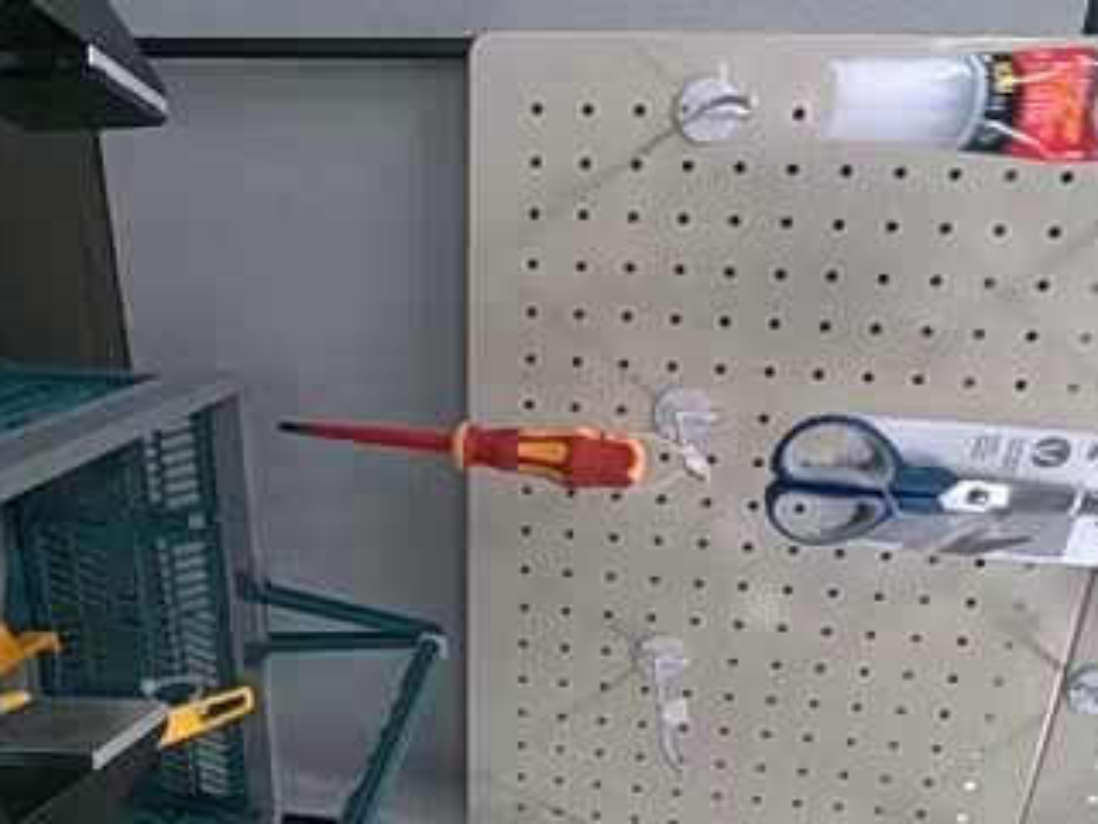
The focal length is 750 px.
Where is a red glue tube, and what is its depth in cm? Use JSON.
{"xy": [1075, 104], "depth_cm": 28.8}
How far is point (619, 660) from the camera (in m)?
0.516
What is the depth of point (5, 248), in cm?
45.7
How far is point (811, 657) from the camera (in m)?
0.499
